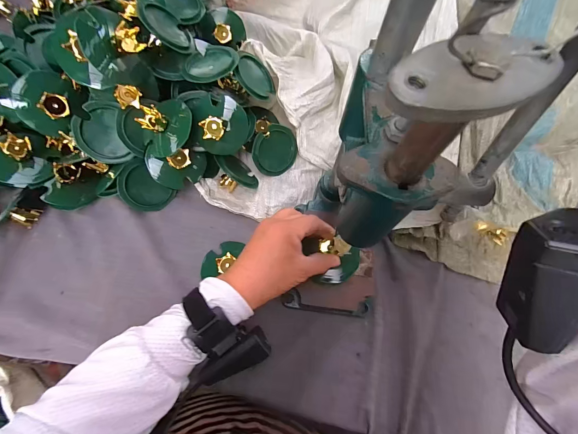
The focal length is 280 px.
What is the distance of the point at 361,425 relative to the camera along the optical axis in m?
0.321

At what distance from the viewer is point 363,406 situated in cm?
32.8

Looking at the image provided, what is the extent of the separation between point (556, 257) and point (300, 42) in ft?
1.660

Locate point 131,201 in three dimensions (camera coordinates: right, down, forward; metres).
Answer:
(-0.221, -0.022, 0.387)

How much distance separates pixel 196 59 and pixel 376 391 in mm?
484

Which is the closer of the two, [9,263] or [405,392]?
[405,392]

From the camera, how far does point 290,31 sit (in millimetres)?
503

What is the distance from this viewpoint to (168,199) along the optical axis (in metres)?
0.408

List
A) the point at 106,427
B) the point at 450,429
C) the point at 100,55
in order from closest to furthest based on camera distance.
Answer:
the point at 106,427 → the point at 450,429 → the point at 100,55

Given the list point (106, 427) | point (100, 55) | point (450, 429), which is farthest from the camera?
point (100, 55)

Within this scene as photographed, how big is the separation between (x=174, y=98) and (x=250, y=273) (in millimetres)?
263

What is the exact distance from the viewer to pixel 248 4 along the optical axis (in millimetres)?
538

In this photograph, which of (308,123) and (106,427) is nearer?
(106,427)

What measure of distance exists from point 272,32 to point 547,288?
56.8cm

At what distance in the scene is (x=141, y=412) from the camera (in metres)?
0.223

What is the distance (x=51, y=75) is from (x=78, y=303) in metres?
0.298

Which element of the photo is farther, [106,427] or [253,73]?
[253,73]

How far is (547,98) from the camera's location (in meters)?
0.160

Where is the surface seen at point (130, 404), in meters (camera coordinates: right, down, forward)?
(-0.127, 0.150, 0.221)

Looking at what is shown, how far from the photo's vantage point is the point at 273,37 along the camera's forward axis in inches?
20.62

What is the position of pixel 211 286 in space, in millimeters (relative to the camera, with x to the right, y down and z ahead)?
(-77, 68, 272)

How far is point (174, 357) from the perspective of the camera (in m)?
0.238

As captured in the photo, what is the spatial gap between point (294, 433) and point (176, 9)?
1.936 feet
